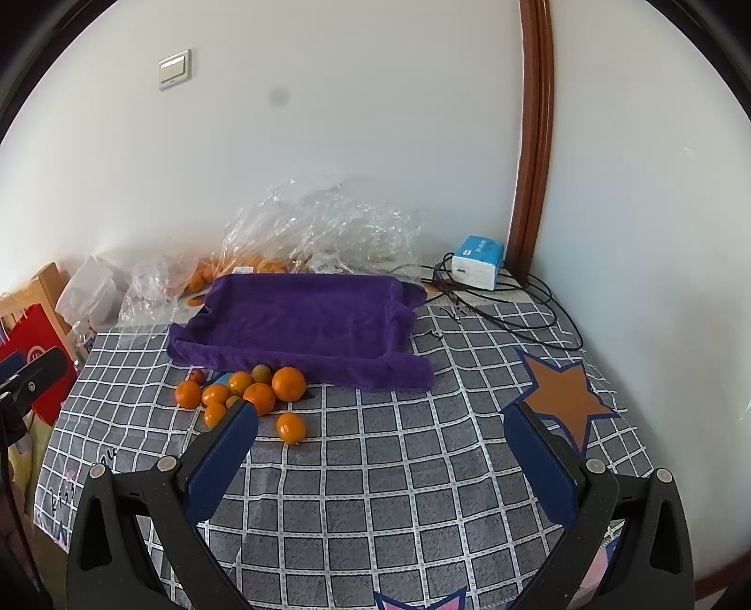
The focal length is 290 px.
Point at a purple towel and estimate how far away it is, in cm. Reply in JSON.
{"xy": [342, 329], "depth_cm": 43.6}
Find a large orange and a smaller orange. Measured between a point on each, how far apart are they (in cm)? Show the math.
Large orange: at (287, 382), depth: about 31.7 cm
Smaller orange: at (290, 426), depth: about 28.1 cm
Gap across the image: about 4.3 cm
Depth gap = 31.7 - 28.1 = 3.6 cm
Straight-line distance = sqrt(gap across the image^2 + depth gap^2) = sqrt(4.3^2 + 3.6^2) = 5.6 cm
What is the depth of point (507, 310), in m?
0.483
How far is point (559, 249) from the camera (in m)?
0.527
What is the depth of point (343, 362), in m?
0.342
